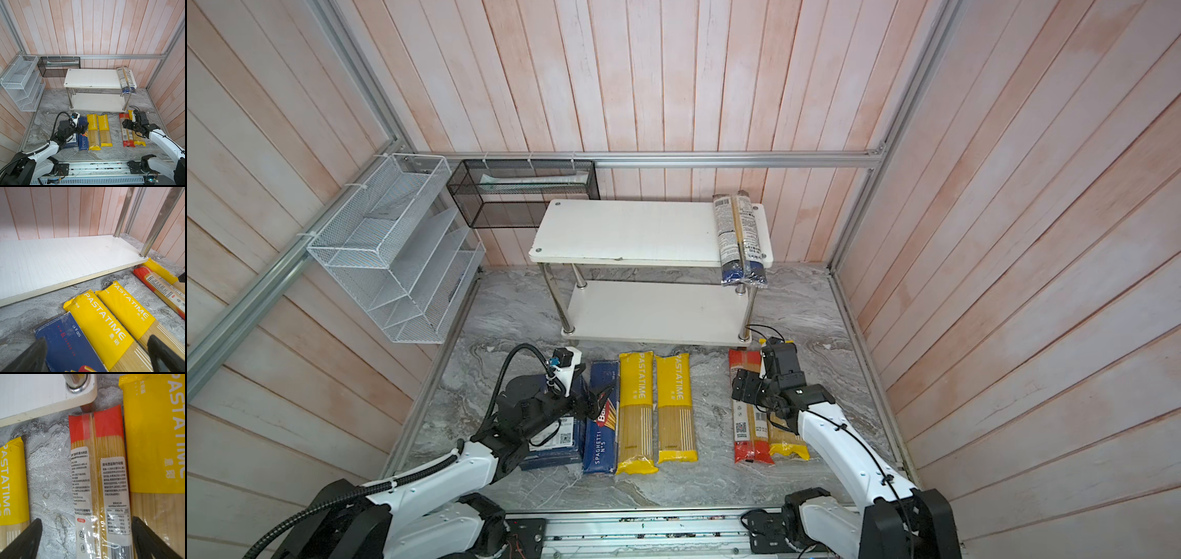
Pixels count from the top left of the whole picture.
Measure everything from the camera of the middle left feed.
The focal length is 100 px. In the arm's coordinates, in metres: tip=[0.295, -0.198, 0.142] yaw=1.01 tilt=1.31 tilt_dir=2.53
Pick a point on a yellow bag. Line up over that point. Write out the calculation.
Yellow bag: pixel (100, 327)
Where the gripper would land: (85, 367)
Error right in the image ~ 0.028 m
Error up in the image ~ 0.063 m
Image right, in the arm's axes = (cos(yaw), sin(yaw)) = (cos(1.01), sin(1.01)) = (0.532, 0.847)
Image up, in the arm's axes = (-sin(yaw), cos(yaw)) = (-0.847, 0.532)
Move = error right * image right + error up * image up = 0.028 * (0.532, 0.847) + 0.063 * (-0.847, 0.532) = (-0.038, 0.057) m
Target = tip + move = (0.295, -0.198) + (-0.038, 0.057) = (0.257, -0.141) m
Distance to move = sqrt((-0.038)**2 + 0.057**2) = 0.069 m
Lined up already (within 0.02 m)? 0.069 >= 0.02, so no
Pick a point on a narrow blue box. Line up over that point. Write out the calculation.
Narrow blue box: pixel (64, 340)
Where the gripper would land: (85, 367)
Error right in the image ~ -0.038 m
Error up in the image ~ 0.033 m
Image right, in the arm's axes = (cos(yaw), sin(yaw)) = (cos(1.01), sin(1.01)) = (0.532, 0.847)
Image up, in the arm's axes = (-sin(yaw), cos(yaw)) = (-0.847, 0.532)
Move = error right * image right + error up * image up = -0.038 * (0.532, 0.847) + 0.033 * (-0.847, 0.532) = (-0.048, -0.015) m
Target = tip + move = (0.295, -0.198) + (-0.048, -0.015) = (0.247, -0.213) m
Distance to move = sqrt((-0.048)**2 + (-0.015)**2) = 0.050 m
Lined up already (within 0.02 m)? 0.050 >= 0.02, so no
